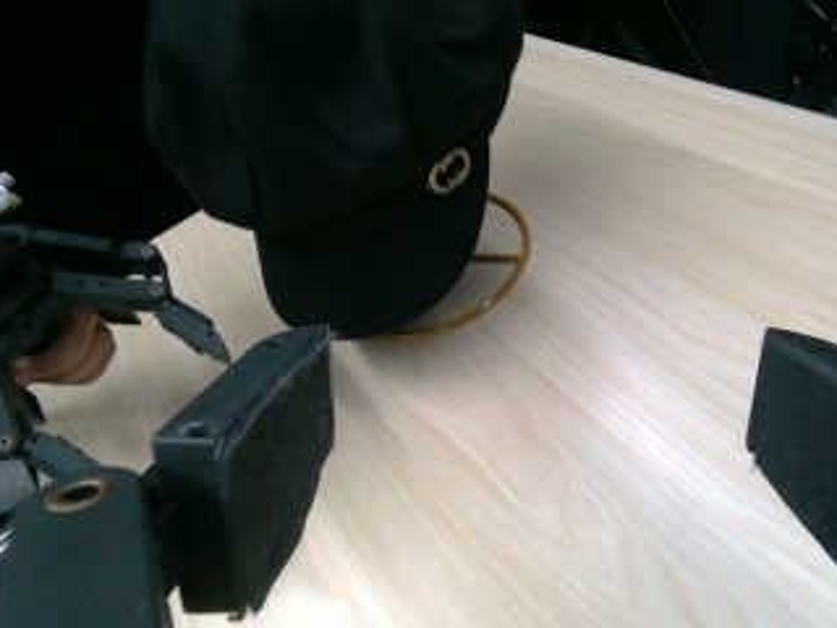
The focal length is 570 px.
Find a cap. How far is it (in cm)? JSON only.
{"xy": [325, 100], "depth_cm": 23.9}
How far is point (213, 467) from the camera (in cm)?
6.3
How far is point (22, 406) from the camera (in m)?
0.26
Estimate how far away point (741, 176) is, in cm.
41.8
